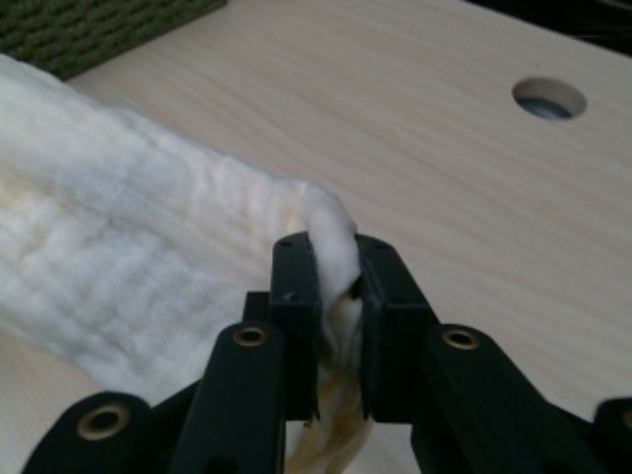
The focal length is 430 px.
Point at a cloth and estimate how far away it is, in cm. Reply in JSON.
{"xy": [70, 259], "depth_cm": 9.1}
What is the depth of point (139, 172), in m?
0.093
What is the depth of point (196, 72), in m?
0.342
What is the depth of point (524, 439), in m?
0.048
